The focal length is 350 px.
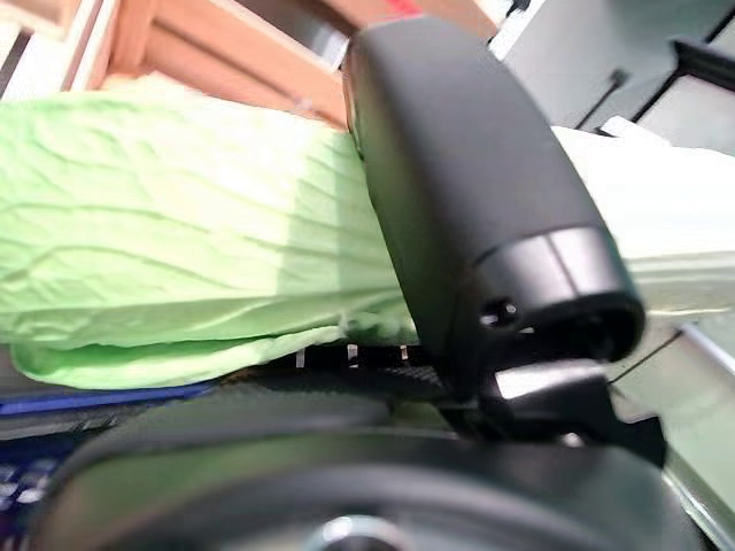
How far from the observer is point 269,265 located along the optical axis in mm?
101

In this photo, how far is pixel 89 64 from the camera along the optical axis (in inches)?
11.05

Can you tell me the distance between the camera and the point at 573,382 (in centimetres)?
5.6

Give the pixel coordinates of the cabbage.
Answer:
(173, 230)

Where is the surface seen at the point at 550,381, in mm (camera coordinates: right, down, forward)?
(31, 18, 56)

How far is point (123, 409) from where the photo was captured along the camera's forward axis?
0.318m

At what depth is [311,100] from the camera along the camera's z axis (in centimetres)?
51.8

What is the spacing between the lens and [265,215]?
0.331 ft

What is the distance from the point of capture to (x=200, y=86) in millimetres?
474

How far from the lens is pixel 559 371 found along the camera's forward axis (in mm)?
57
